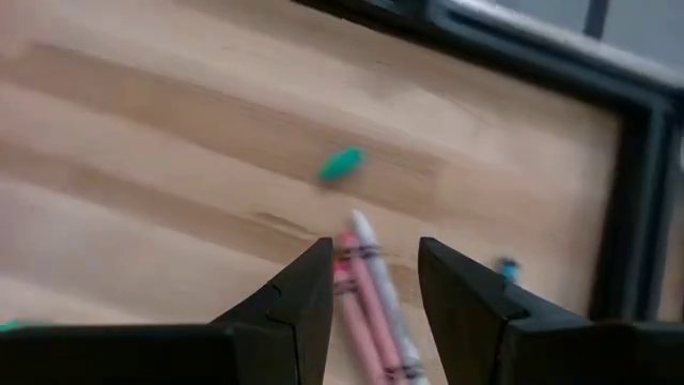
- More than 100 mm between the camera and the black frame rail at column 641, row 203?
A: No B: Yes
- B
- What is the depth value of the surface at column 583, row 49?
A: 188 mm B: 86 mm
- A
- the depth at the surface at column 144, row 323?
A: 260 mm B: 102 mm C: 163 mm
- C
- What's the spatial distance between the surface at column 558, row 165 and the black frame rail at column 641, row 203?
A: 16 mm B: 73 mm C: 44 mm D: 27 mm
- C
